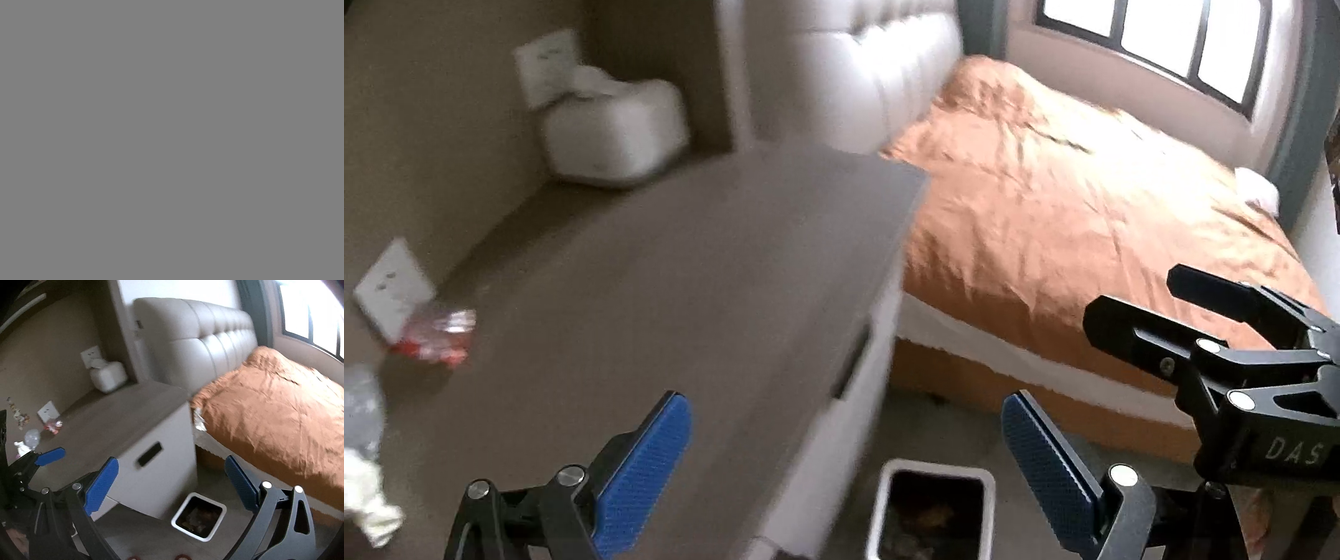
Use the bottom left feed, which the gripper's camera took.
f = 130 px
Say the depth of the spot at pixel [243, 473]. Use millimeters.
Approximately 78 millimeters
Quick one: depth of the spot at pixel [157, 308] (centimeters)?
Approximately 43.4 centimeters
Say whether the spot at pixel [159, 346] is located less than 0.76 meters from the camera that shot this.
Yes
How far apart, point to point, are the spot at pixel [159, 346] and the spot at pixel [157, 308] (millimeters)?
Approximately 194 millimeters
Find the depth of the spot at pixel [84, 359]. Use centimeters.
Approximately 43.0 centimeters
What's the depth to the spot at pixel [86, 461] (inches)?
Approximately 8.4 inches
